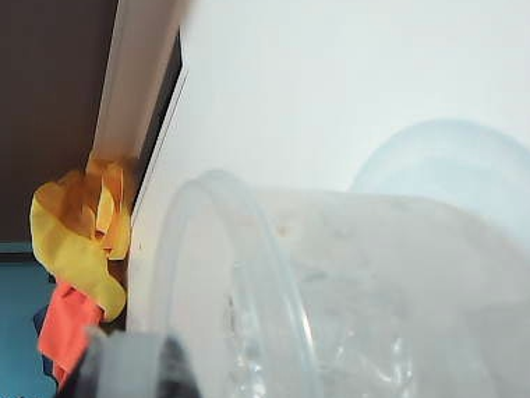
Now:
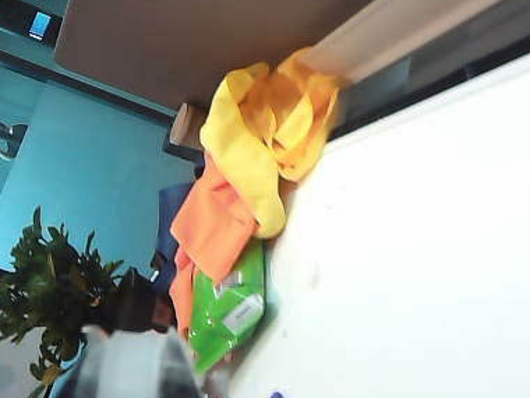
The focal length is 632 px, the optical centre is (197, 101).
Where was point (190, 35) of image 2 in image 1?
[7, 171]
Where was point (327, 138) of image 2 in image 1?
[129, 213]
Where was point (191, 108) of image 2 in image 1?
hidden
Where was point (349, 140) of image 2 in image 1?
[138, 206]
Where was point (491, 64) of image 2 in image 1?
[166, 108]
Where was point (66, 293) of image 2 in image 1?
out of view
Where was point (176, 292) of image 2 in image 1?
out of view
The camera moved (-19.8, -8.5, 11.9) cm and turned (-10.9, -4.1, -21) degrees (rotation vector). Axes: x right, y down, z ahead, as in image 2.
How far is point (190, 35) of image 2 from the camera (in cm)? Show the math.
In image 1: (7, 171)
Lens distortion: small
With the camera's turn undone = (7, 171) rotated by (10.9, 4.1, 21) degrees = (63, -11)
Shift in x = 63 - 190 = -127 px
Pixels from centre = 63 - 197 = -134 px
Depth = (focal length * move right - pixels from centre * move ahead) / shift = (632 * (-19.8) - (-134) * 11.9) / (-127) = (-12513.6 - (-1594.6)) / (-127) = -10919 / (-127) = 86.0 cm
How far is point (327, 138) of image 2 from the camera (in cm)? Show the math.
In image 1: (129, 213)
Lens distortion: small
With the camera's turn undone = (129, 213) rotated by (10.9, 4.1, 21) degrees = (161, 71)
Shift in x = 161 - 327 = -166 px
Pixels from centre = 161 - 197 = -36 px
Depth = (focal length * move right - pixels from centre * move ahead) / shift = (632 * (-19.8) - (-36) * 11.9) / (-166) = (-12513.6 - (-428.4)) / (-166) = -12085.2 / (-166) = 72.8 cm
